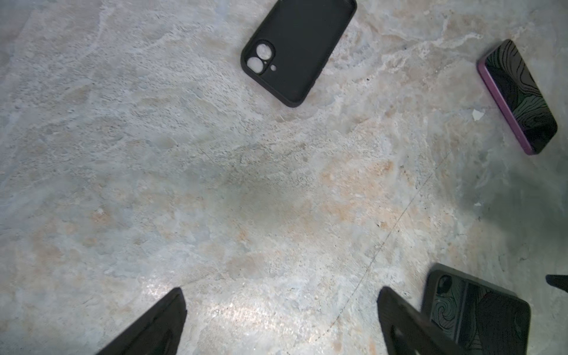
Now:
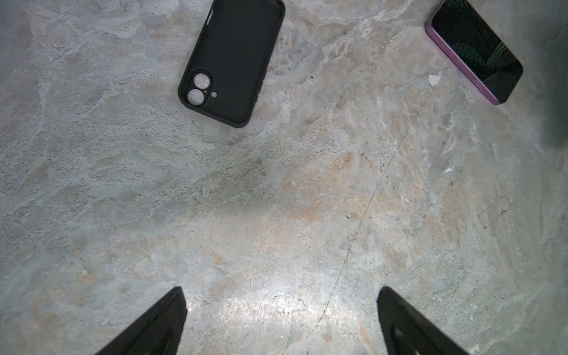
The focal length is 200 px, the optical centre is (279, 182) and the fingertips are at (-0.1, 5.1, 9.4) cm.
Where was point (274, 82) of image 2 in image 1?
[332, 73]
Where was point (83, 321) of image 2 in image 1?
[86, 264]
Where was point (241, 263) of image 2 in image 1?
[265, 244]
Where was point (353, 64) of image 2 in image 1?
[407, 78]
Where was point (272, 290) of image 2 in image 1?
[291, 281]
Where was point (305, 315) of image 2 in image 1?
[318, 316]
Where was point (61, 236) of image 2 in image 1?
[85, 166]
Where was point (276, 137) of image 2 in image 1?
[323, 126]
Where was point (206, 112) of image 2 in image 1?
[264, 82]
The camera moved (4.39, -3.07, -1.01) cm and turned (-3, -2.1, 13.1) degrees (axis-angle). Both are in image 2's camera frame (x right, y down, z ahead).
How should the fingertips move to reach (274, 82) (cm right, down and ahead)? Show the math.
Same point in image 1: (332, 73)
Lens distortion: small
With the camera's turn undone = (332, 73) rotated by (3, 2.1, -13.1) degrees = (313, 48)
Disparity in x = 313 - 274 = 39 px
Pixels from centre = 313 - 279 = 34 px
Depth = (focal length * move right - pixels from centre * move ahead) / disparity = (200 * 4.39 - 34 * (-1.01)) / 39 = (878 - (-34.34)) / 39 = 912.34 / 39 = 23.4 cm
Right of the camera: about -0.6 cm
Down from the camera: about -11.0 cm
Offset = (right, down, depth) - fingertips = (-0.6, -11.0, 23.4) - (-0.1, 5.1, 9.4) = (-0.5, -16.1, 14.0) cm
If I closed now, would that point be between the fingertips? no
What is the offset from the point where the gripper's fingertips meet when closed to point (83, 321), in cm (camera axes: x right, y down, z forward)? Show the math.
Same point in image 1: (86, 264)
Lens distortion: small
With the camera's turn undone = (86, 264) rotated by (3, 2.1, -13.1) degrees = (125, 288)
Disparity in x = 125 - 83 = 42 px
Pixels from centre = 125 - 279 = -154 px
Depth = (focal length * move right - pixels from centre * move ahead) / disparity = (200 * 4.39 - (-154) * (-1.01)) / 42 = (878 - 155.54) / 42 = 722.46 / 42 = 17.2 cm
Right of the camera: about -17.0 cm
Down from the camera: about 11.2 cm
Offset = (right, down, depth) - fingertips = (-17.0, 11.2, 17.2) - (-0.1, 5.1, 9.4) = (-16.9, 6.1, 7.8) cm
If I closed now, would that point be between the fingertips? no
